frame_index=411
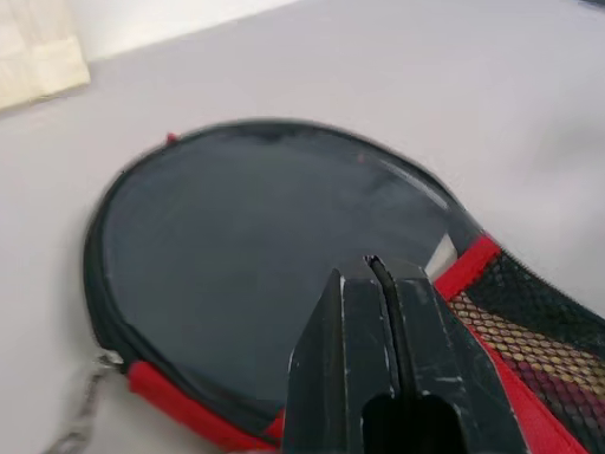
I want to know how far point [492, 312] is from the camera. Maybe 17.3 cm.
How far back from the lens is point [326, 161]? It's about 24.6 cm away.
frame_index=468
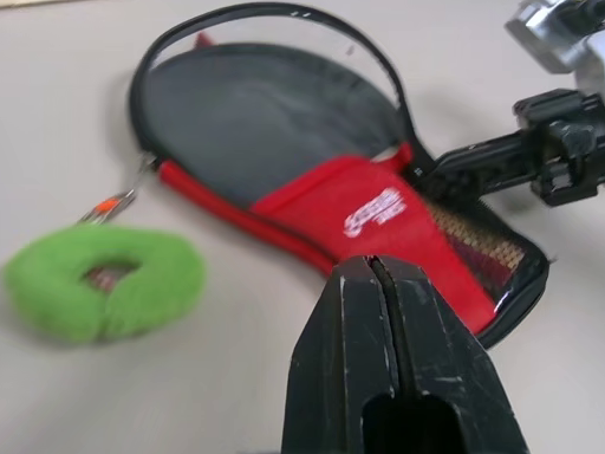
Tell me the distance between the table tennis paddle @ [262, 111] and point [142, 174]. 8.4 cm or so.
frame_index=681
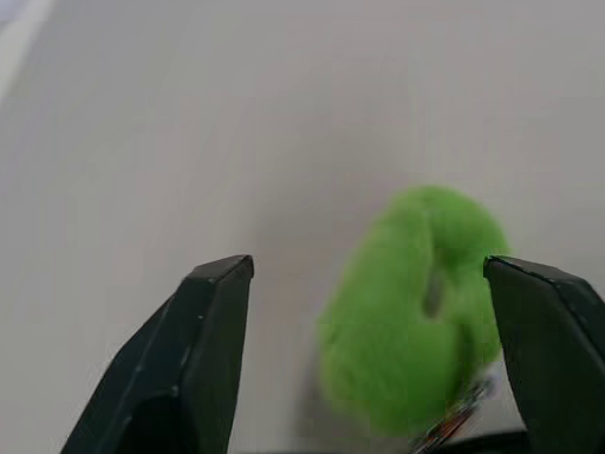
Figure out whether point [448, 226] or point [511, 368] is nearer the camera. Point [511, 368] is closer to the camera.
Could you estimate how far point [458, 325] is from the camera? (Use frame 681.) Close to 11.6 cm.
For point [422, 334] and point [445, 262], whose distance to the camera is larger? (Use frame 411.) Point [445, 262] is more distant.
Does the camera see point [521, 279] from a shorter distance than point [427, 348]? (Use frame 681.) yes
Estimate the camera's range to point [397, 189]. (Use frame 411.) Roughly 23.6 cm from the viewpoint.
